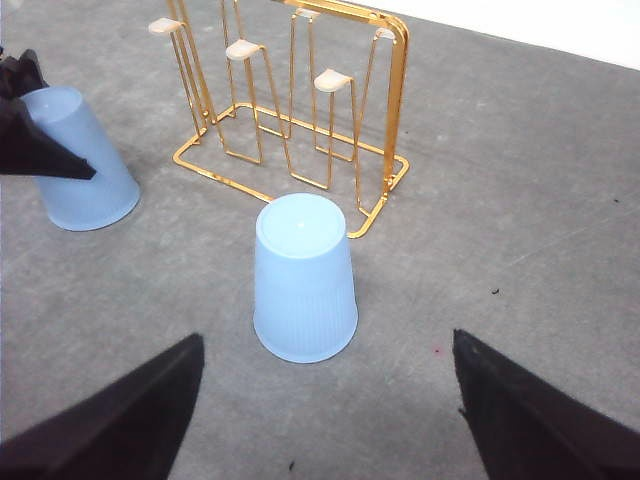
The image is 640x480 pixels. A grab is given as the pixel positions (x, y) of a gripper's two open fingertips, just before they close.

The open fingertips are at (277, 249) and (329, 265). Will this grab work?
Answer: No

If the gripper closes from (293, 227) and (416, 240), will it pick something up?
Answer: No

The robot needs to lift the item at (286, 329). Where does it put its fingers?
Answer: [[239, 269], [365, 262]]

